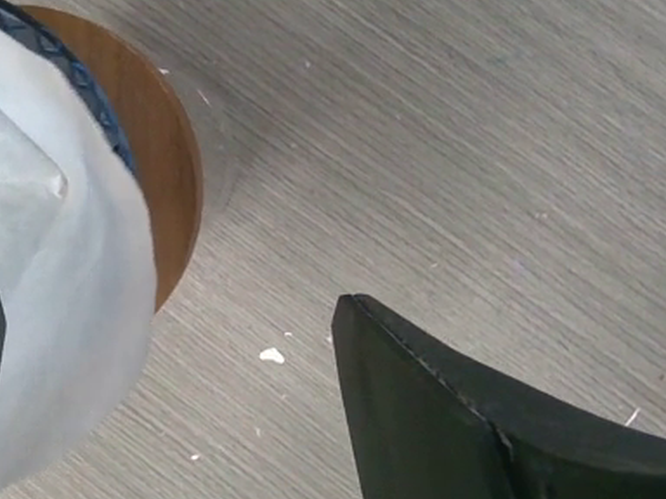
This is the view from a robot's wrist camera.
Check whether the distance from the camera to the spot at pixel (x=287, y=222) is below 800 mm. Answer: yes
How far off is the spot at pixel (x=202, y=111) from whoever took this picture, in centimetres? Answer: 32.9 cm
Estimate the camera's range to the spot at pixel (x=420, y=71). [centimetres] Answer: 32.8 cm
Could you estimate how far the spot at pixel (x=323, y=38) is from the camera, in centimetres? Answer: 32.5 cm
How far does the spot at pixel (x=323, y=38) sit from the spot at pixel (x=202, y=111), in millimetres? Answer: 61 mm
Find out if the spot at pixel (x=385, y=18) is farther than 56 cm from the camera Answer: no
